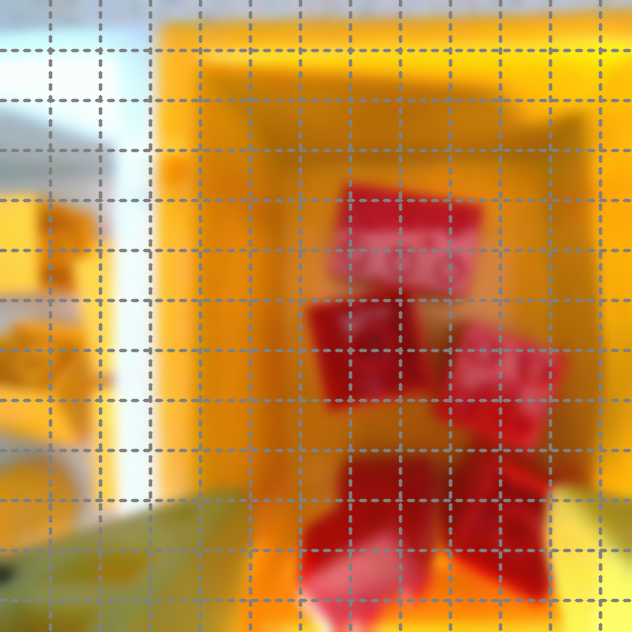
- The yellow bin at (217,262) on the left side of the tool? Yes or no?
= Yes.
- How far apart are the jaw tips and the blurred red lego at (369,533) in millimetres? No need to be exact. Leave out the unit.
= 40
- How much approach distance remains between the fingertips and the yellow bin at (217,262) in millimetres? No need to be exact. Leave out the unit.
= 54
